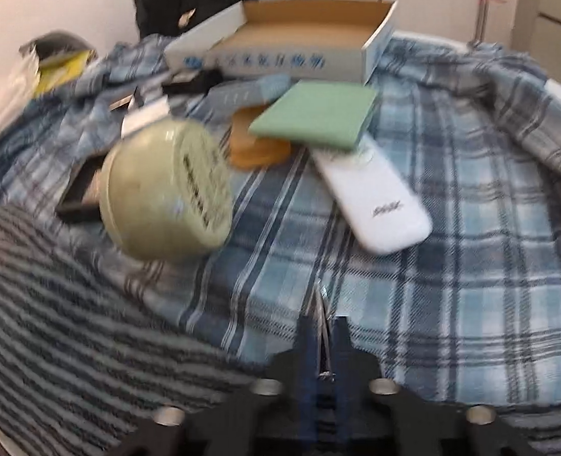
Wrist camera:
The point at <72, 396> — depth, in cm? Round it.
11 cm
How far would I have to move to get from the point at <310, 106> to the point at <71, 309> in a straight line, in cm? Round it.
20 cm
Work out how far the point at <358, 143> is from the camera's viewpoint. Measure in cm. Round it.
18 cm
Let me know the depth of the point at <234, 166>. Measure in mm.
221 mm
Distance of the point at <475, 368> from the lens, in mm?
112 mm
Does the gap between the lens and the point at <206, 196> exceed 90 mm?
yes
